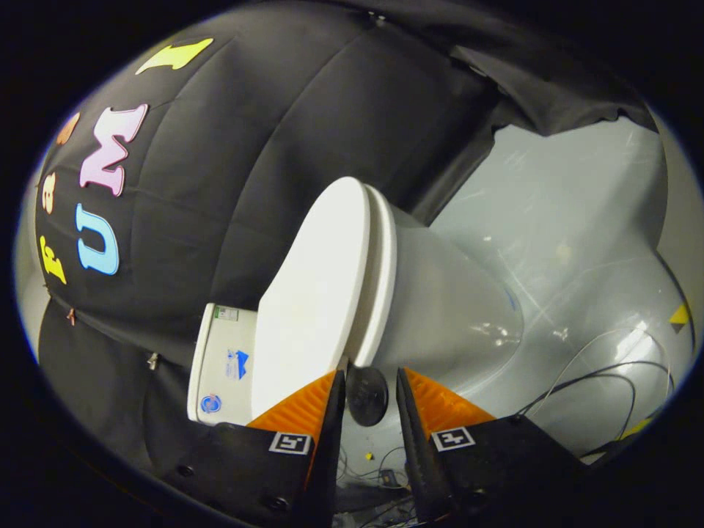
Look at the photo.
<question>how far away is the spot at 393,184 from the camera in this shot
Give it in cm. No need to be exact. Number only.</question>
<answer>77</answer>
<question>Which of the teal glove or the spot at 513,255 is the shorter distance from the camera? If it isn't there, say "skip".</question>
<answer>skip</answer>
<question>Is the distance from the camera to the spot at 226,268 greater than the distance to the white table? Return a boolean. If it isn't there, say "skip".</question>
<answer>skip</answer>
<question>What's the camera's distance to the black cloth wall near 222,182? Give it in cm. No need to be exact. Number only. If it isn't there, say "skip".</question>
<answer>60</answer>
<question>Of the spot at 276,187 and the tank, which has the smaller depth? If it isn't there, say "skip".</question>
<answer>tank</answer>
<question>depth of the spot at 221,117
Give it in cm. No need to be exact. Number only.</question>
<answer>47</answer>
